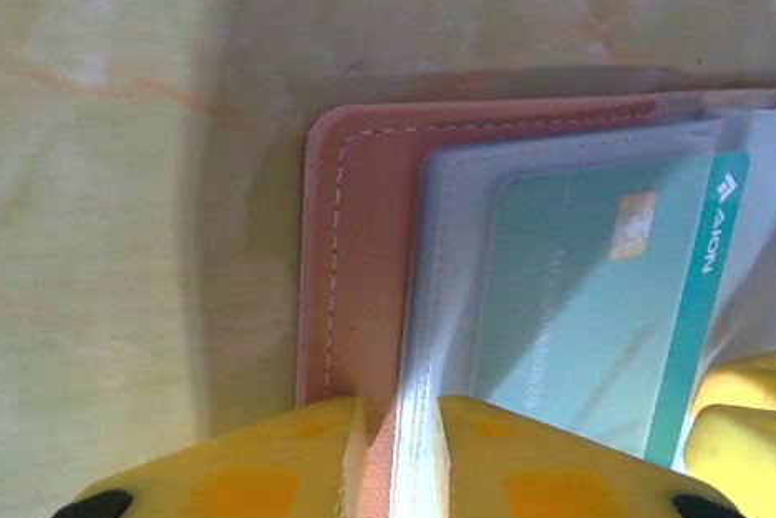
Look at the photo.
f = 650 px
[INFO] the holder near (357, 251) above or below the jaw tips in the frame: above
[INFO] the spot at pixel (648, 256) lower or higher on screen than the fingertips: higher
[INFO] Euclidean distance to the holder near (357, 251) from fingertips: 2.5 centimetres
